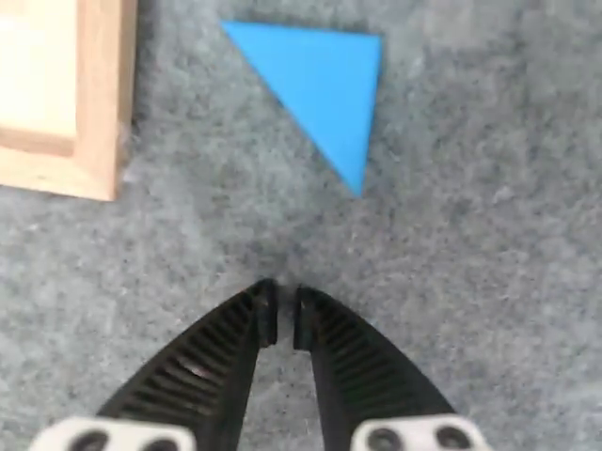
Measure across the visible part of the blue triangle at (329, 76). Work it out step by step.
Real size ≈ 2.4 cm
Edge pixels: (288, 109), (379, 37)
Apparent size = √((379 - 288)² + (109 - 37)²) = 116 px
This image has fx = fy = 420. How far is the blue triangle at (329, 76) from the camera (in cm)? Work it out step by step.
Depth = focal length × real size / apparent size = 420 × 2.4 / 116 = 8.7 cm
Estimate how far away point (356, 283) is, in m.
0.117
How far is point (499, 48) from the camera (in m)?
0.098
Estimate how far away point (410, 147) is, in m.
0.105
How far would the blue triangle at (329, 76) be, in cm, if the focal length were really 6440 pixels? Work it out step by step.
Depth = focal length × real size / apparent size = 6440 × 2.4 / 116 = 133.2 cm
